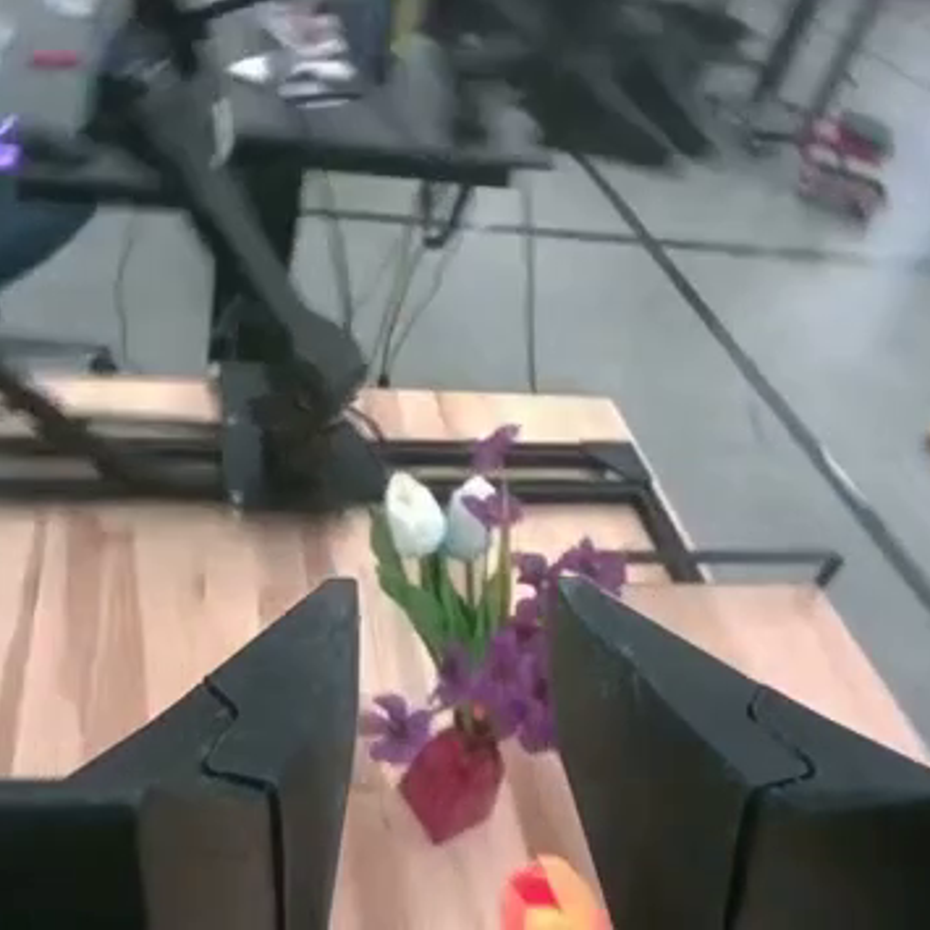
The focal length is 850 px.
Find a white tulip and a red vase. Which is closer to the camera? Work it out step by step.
White tulip: at (412, 506), depth ≈ 44.3 cm
Red vase: at (454, 776), depth ≈ 56.5 cm
Compare the depths: 44.3 < 56.5
Answer: white tulip
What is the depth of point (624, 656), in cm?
8.1
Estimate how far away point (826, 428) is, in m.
2.639
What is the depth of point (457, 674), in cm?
49.8
